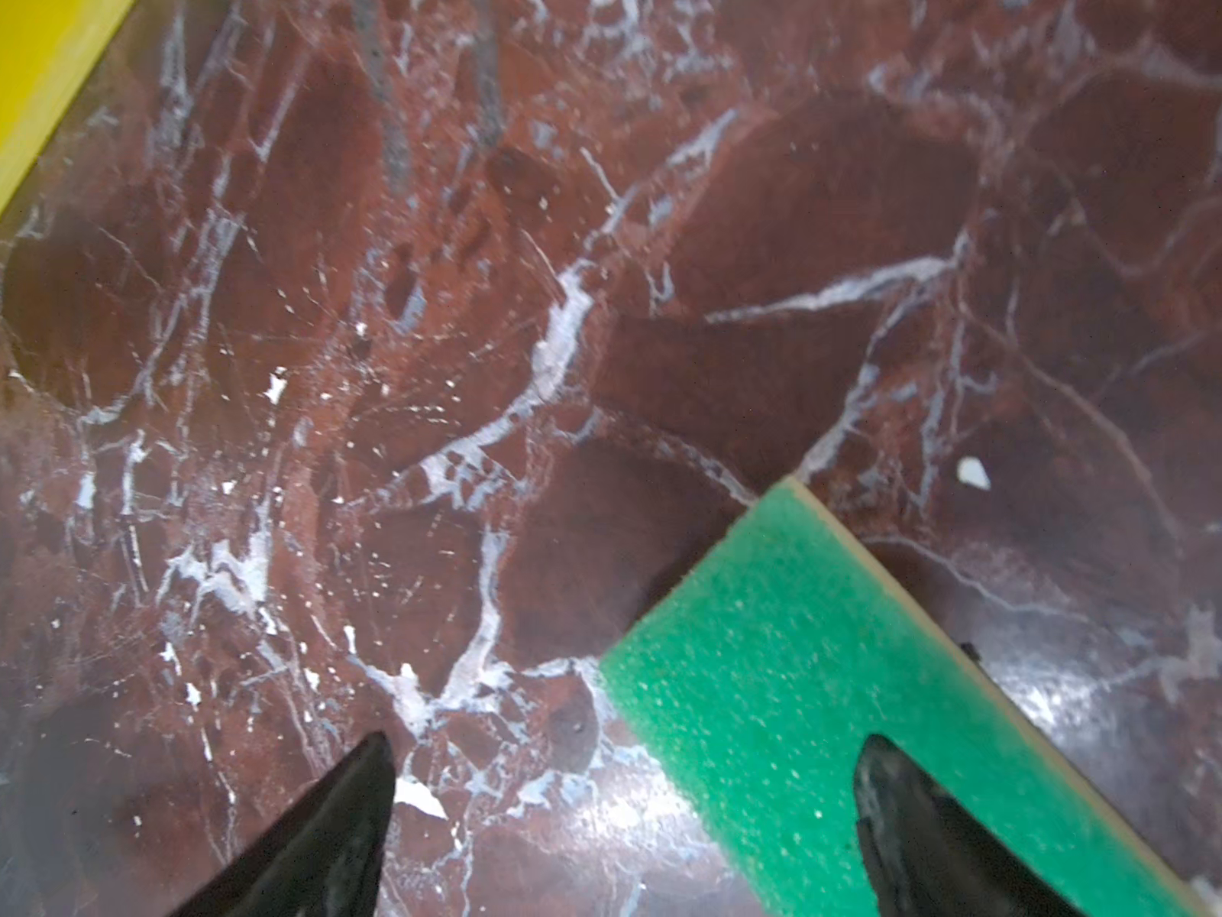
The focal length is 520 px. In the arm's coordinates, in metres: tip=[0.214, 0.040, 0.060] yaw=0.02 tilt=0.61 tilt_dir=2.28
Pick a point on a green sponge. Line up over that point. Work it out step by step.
Green sponge: at (787, 657)
Where the gripper would land: (681, 681)
Error right in the picture ≈ 0.025 m
Error up in the picture ≈ 0.010 m
Picture right, in the arm's axes = (cos(yaw), sin(yaw)) = (cos(0.02), sin(0.02)) = (1.000, 0.020)
Picture up, in the arm's axes = (-sin(yaw), cos(yaw)) = (-0.020, 1.000)
Move = error right × picture right + error up × picture up = 0.025 × (1.000, 0.020) + 0.010 × (-0.020, 1.000) = (0.025, 0.011) m
Target = tip + move = (0.214, 0.040) + (0.025, 0.011) = (0.239, 0.051) m
Length of the move = √(0.025² + 0.011²) = 0.027 m
Lined up before the move (within 0.02 m)? 0.027 ≥ 0.02, so no
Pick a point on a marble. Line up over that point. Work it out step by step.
Marble: at (425, 294)
Where the gripper would land: (681, 681)
Error right in the picture ≈ -0.099 m
Error up in the picture ≈ 0.105 m
Picture right, in the arm's axes = (cos(yaw), sin(yaw)) = (cos(0.02), sin(0.02)) = (1.000, 0.020)
Picture up, in the arm's axes = (-sin(yaw), cos(yaw)) = (-0.020, 1.000)
Move = error right × picture right + error up × picture up = -0.099 × (1.000, 0.020) + 0.105 × (-0.020, 1.000) = (-0.101, 0.103) m
Target = tip + move = (0.214, 0.040) + (-0.101, 0.103) = (0.113, 0.143) m
Length of the move = √((-0.101)² + 0.103²) = 0.144 m
Lined up before the move (within 0.02 m)? 0.144 ≥ 0.02, so no
